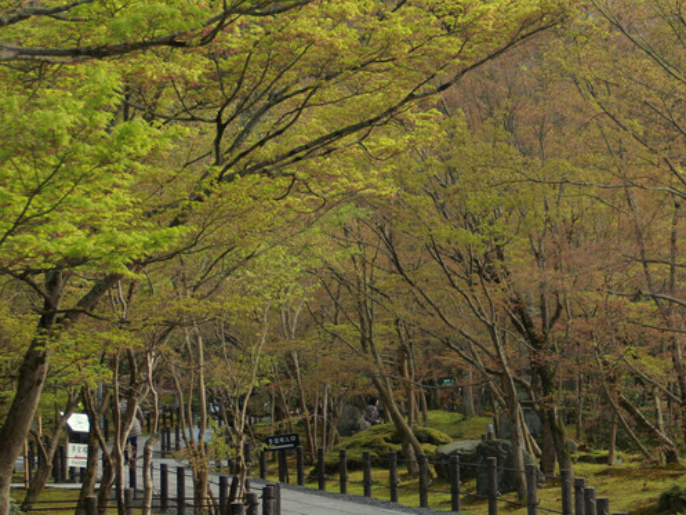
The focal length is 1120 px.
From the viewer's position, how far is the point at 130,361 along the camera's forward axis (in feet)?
63.9

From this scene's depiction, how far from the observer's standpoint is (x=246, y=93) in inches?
527

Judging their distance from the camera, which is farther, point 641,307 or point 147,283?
point 641,307

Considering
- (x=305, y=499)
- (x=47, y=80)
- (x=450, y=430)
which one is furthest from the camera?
(x=450, y=430)

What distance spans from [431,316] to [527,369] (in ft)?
8.79

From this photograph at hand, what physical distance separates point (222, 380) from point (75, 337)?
796cm

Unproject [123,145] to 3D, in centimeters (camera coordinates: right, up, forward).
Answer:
(-196, 99, 1020)

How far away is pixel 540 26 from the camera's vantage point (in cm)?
1453

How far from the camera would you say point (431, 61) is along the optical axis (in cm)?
1348

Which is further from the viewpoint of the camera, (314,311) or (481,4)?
(314,311)

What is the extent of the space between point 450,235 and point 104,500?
23.9 feet

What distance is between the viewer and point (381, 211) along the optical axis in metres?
20.9

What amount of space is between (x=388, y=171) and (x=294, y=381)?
1477cm

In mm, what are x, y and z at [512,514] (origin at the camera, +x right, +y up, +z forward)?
(3068, -4638, 19990)

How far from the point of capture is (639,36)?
15.6m

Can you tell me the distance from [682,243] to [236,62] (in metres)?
11.6

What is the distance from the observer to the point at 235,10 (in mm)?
10677

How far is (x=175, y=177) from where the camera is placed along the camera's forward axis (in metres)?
13.1

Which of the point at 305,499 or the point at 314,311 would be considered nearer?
the point at 305,499

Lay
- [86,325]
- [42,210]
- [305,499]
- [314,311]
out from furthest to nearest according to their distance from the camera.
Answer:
1. [314,311]
2. [305,499]
3. [86,325]
4. [42,210]

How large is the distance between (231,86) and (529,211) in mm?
8104

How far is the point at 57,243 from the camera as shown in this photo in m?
10.1

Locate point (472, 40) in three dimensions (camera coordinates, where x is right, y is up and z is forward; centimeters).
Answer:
(155, 258, 1355)
